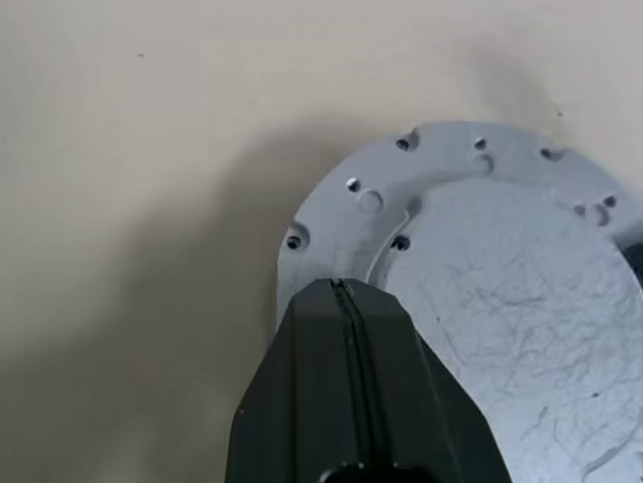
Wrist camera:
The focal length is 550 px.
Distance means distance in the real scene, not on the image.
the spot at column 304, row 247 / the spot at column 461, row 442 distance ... 2.2 inches
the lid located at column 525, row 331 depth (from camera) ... 4.3 inches
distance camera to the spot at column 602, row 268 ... 4.7 inches
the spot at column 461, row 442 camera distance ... 2.4 inches
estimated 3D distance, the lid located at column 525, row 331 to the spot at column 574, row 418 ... 0.7 inches
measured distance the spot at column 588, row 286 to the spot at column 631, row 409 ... 1.0 inches
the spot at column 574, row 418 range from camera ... 4.2 inches
